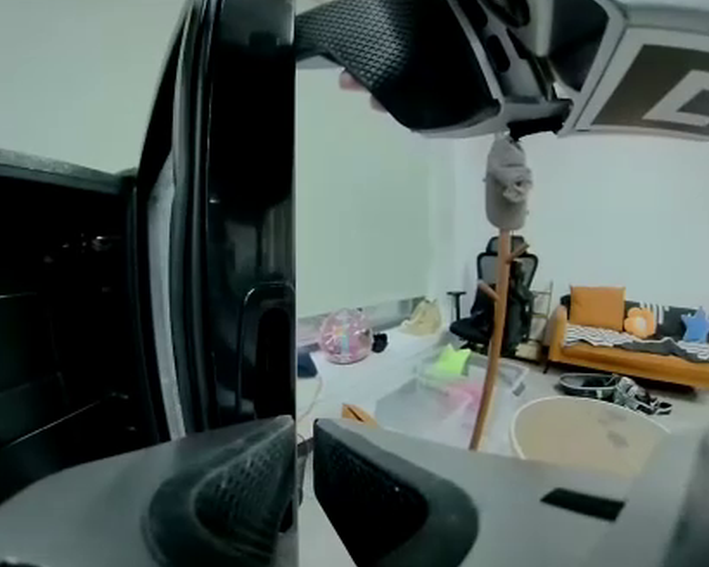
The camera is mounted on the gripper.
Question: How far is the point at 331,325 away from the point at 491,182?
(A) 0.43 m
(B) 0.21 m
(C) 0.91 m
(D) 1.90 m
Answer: (C) 0.91 m

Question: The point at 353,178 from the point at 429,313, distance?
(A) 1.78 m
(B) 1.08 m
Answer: (B) 1.08 m

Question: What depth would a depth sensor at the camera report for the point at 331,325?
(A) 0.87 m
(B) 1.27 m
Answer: (B) 1.27 m

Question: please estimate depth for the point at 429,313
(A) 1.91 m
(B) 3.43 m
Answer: (A) 1.91 m

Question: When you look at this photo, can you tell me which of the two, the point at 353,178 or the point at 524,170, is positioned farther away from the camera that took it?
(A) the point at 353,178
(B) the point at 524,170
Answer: (A) the point at 353,178

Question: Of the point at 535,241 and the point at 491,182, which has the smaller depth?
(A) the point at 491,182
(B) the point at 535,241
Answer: (A) the point at 491,182

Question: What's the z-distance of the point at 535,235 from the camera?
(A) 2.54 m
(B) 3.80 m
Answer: (A) 2.54 m

